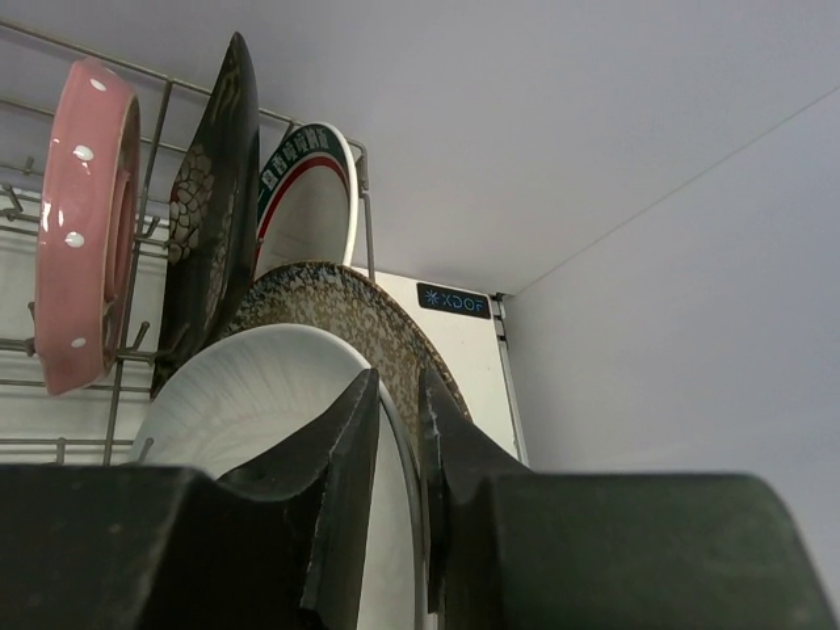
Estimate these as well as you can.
Question: Is 86 mm more than the distance from the fingertips to the speckled plate at (324,295)? (yes/no)
Answer: no

Question: What's the distance from the claw tips to the pink dotted plate at (88,202)? Tell me briefly.
Answer: It measures 181 mm.

Question: Side offset from my fingertips to the dish rack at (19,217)? Tell me briefly.
Answer: Something like 300 mm left.

Question: From the camera, how far is the dish rack? Tell me briefly.
Answer: It's about 385 mm away.

